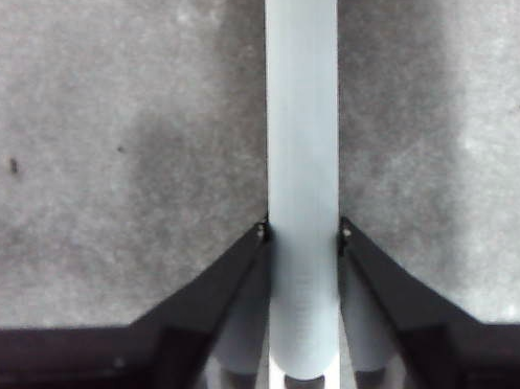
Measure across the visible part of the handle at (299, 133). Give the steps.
Real size ≈ 1.7 cm
Edges: (267, 134), (338, 133)
Size in pixels = sqrt((338 - 267)^2 + (134 - 133)^2) = 71 px
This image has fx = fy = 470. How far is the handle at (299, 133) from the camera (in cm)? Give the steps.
Depth = focal length * real size / size in pixels = 470 * 1.7 / 71 = 11.3 cm
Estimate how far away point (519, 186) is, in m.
0.141
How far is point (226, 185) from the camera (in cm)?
13.3
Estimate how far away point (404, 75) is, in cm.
14.0
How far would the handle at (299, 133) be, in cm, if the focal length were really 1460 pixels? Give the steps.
Depth = focal length * real size / size in pixels = 1460 * 1.7 / 71 = 35.0 cm
